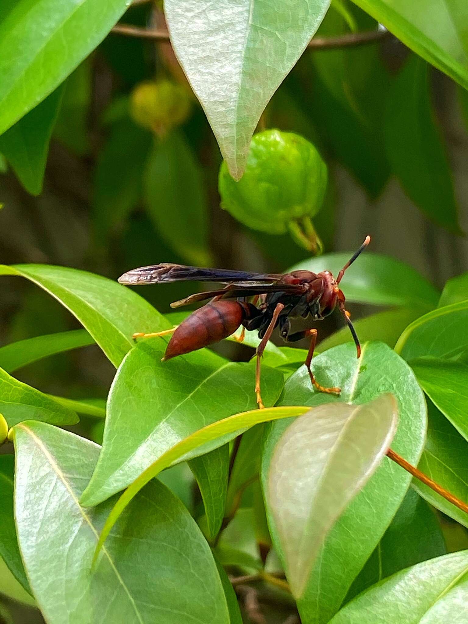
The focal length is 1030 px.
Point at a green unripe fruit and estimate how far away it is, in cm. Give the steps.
Position in the image: (278, 186)
Edges: (271, 130), (283, 232)
Size in pixels = √((283 - 271)² + (232 - 130)²) = 103 px
Physical size ≈ 1.4 cm
Distance from the camera = focal length × physical size / size in pixels = 1030 × 1.4 / 103 = 14.0 cm
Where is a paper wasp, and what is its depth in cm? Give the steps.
Position in the image: (248, 313)
Edges: (118, 281), (347, 310)
Size in pixels = √((347 - 118)² + (310 - 281)²) = 231 px
Physical size ≈ 2.9 cm
Distance from the camera = focal length × physical size / size in pixels = 1030 × 2.9 / 231 = 12.9 cm
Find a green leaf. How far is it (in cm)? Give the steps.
Position in the image: (195, 446)
Edges: (97, 545), (303, 407)
Size in pixels = √((303 - 97)² + (545 - 407)²) = 248 px
Physical size ≈ 2.3 cm
Distance from the camera = focal length × physical size / size in pixels = 1030 × 2.3 / 248 = 9.6 cm
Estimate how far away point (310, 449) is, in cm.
8.7
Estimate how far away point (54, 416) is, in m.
0.112
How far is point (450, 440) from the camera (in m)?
0.113
